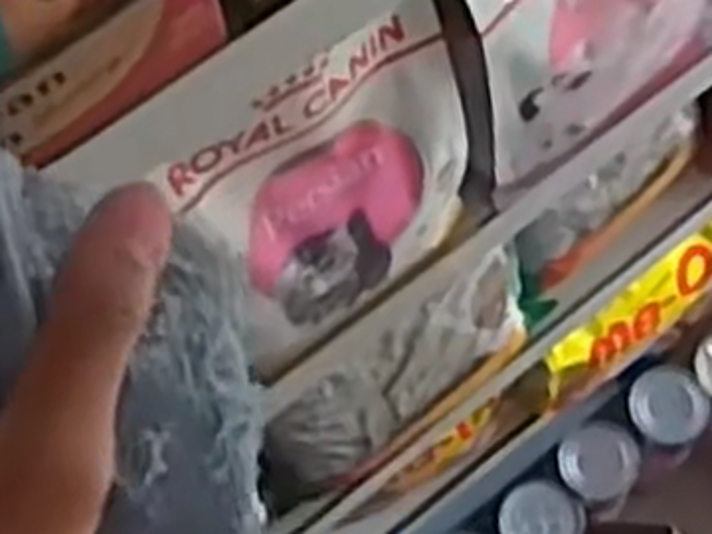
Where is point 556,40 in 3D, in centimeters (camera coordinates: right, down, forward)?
(8.5, -9.6, 64.7)

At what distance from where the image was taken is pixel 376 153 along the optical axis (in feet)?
2.055

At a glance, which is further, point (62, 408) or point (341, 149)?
point (341, 149)

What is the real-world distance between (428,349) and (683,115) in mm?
240

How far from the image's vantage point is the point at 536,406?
1.236 meters

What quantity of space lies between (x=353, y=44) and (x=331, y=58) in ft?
0.033

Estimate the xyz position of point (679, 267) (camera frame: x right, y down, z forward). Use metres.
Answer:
(0.245, 0.001, 1.167)

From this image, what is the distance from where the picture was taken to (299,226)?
62.8 cm

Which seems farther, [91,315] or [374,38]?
[374,38]

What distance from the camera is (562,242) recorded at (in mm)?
991

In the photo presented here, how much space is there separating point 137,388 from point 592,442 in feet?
3.633

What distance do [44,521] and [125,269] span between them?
0.182 feet

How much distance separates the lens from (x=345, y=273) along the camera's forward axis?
657mm

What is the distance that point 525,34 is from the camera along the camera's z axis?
616mm

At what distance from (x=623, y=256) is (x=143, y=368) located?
735 mm

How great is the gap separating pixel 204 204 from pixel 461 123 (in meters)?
0.123

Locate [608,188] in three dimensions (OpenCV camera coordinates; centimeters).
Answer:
(16.2, -5.0, 98.3)

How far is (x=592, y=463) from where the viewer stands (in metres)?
1.420

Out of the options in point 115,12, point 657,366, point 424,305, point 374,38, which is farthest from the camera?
point 657,366

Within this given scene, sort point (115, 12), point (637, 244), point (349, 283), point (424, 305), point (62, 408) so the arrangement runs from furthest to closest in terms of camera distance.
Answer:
1. point (637, 244)
2. point (424, 305)
3. point (349, 283)
4. point (115, 12)
5. point (62, 408)

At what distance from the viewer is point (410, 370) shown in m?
0.926

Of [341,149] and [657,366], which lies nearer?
[341,149]

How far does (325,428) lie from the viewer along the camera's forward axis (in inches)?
36.15
